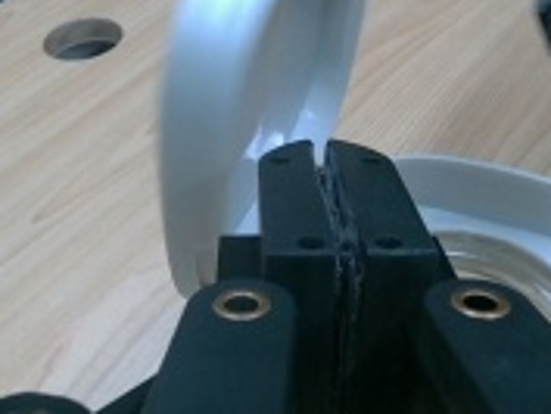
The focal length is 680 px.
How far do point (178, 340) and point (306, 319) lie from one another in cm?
2.0

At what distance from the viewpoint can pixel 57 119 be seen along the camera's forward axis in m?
0.366

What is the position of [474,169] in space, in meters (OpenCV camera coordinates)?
(0.052, -0.010, 0.177)

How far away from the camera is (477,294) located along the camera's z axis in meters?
0.079

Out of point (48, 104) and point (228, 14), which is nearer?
point (228, 14)

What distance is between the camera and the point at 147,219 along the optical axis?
0.311 metres

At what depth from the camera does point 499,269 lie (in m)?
0.179

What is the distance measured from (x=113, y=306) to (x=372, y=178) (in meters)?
0.197

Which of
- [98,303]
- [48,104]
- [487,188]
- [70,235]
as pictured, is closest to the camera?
[487,188]

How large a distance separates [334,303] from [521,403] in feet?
0.090

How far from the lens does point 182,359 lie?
0.218ft

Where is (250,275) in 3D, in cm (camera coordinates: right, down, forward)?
(-0.3, 0.9, 9.2)

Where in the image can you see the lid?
(272, 35)

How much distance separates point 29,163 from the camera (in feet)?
1.123

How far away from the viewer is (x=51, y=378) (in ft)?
0.833

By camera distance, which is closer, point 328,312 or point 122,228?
point 328,312

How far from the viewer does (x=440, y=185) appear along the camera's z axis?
0.183 m

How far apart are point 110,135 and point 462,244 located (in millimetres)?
227
